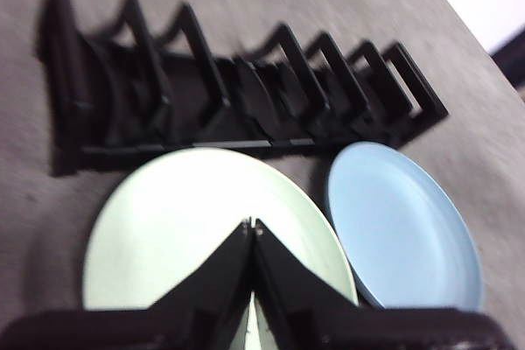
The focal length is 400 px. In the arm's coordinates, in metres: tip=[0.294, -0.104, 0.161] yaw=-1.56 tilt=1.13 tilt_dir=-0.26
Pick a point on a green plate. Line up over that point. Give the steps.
Green plate: at (202, 230)
Spot straight below the gripper: (124, 347)
Gap right in the image ≈ 0.042 m
Gap up in the image ≈ 0.088 m
Image right, in the arm's axes = (cos(yaw), sin(yaw)) = (cos(-1.56), sin(-1.56)) = (0.011, -1.000)
Image up, in the arm's axes = (-sin(yaw), cos(yaw)) = (1.000, 0.011)
Move = gap right × image right + gap up × image up = 0.042 × (0.011, -1.000) + 0.088 × (1.000, 0.011) = (0.088, -0.041) m
Goal = tip + move = (0.294, -0.104) + (0.088, -0.041) = (0.382, -0.145) m
Length of the move = √(0.088² + (-0.041)²) = 0.097 m
Lined up before the move (within 0.02 m)? 0.097 ≥ 0.02, so no
